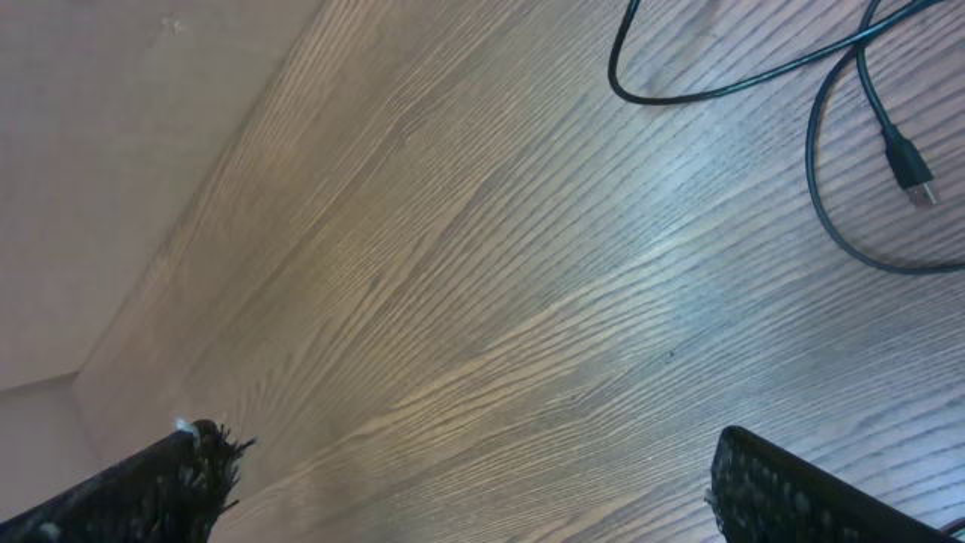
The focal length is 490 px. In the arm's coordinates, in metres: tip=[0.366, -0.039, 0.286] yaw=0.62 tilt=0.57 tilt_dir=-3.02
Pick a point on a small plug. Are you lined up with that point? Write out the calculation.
Small plug: at (912, 174)
Spot straight below the gripper: (684, 258)
Error right in the picture ≈ 0.119 m
Error up in the picture ≈ 0.058 m
Picture right, in the arm's axes = (cos(yaw), sin(yaw)) = (cos(0.62), sin(0.62)) = (0.814, 0.581)
Picture up, in the arm's axes = (-sin(yaw), cos(yaw)) = (-0.581, 0.814)
Move = error right × picture right + error up × picture up = 0.119 × (0.814, 0.581) + 0.058 × (-0.581, 0.814) = (0.063, 0.116) m
Target = tip + move = (0.366, -0.039) + (0.063, 0.116) = (0.429, 0.077) m
Length of the move = √(0.063² + 0.116²) = 0.132 m
Lined up (within 0.02 m)? 0.132 ≥ 0.02, so no
